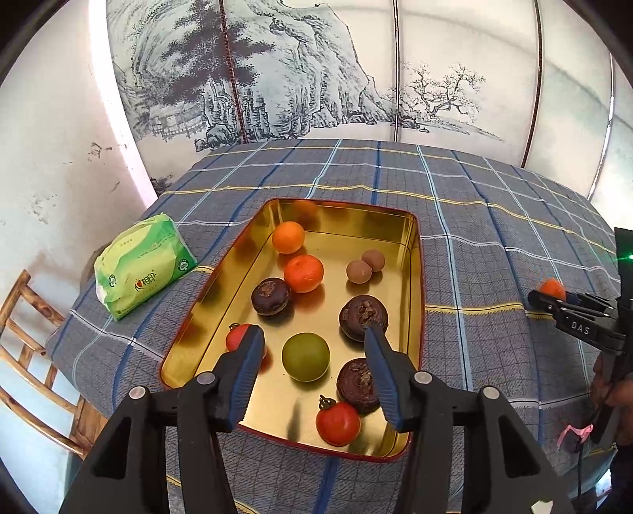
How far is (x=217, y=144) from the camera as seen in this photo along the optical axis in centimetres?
73.1

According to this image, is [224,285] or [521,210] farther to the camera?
[521,210]

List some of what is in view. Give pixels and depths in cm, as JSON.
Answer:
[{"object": "green fruit", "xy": [306, 357], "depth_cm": 16.7}, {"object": "gold-lined red toffee tin", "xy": [416, 253], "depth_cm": 21.9}]

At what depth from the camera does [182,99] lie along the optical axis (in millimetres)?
586

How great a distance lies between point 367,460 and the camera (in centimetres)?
10.3

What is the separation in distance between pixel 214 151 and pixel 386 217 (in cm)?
61.5

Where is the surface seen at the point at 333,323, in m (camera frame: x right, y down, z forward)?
(0.017, 0.050, 0.222)

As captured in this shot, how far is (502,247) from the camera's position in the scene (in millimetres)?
272

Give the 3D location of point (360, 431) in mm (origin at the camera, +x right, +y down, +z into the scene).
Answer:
(34, 123, 152)

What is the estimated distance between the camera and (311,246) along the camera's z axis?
293 millimetres

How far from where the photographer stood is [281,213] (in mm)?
294

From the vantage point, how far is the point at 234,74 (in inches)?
21.30

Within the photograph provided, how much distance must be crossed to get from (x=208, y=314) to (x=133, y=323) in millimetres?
102

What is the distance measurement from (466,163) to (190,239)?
620 millimetres

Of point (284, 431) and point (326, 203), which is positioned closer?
point (284, 431)

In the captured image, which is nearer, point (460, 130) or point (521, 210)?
point (521, 210)

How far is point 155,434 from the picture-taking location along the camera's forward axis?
49mm

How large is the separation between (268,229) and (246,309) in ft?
0.34
